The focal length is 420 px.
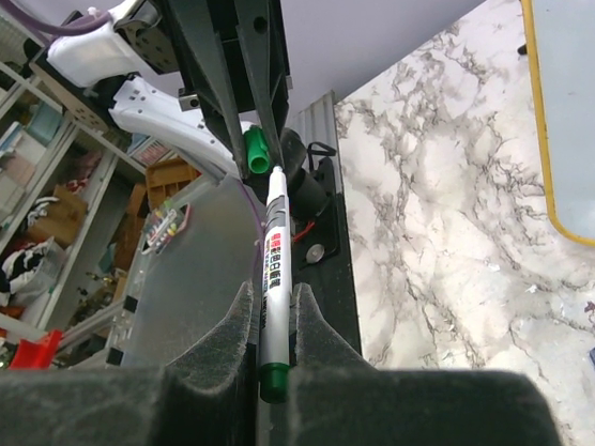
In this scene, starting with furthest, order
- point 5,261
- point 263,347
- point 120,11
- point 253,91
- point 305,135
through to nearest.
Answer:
point 5,261, point 305,135, point 120,11, point 253,91, point 263,347

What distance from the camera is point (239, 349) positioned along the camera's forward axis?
87 mm

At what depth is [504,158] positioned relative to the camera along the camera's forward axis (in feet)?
1.490

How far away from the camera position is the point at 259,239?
2.246 ft

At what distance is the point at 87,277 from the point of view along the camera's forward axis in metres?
2.254

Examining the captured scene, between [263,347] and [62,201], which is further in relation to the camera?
[62,201]

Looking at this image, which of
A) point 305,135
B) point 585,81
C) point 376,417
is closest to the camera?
point 376,417

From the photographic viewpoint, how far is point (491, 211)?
428 mm

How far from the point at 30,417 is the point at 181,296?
2.455ft

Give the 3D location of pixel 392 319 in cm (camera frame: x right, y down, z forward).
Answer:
(9.9, 10.1, 43.4)

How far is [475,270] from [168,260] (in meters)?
0.641

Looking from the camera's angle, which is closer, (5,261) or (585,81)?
(585,81)

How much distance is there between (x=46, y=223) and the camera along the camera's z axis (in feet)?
6.776

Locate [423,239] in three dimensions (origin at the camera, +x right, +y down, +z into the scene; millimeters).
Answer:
(141, 18, 467)

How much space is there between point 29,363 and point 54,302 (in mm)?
1187

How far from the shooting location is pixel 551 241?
0.369 metres

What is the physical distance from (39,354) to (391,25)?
38.62 inches

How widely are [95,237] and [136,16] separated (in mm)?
2324

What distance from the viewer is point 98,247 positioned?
2414mm

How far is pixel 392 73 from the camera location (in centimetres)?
70.2

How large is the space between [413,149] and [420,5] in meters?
0.288

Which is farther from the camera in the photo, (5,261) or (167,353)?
(5,261)

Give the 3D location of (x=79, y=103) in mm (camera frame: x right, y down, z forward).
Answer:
(-278, -153, 538)
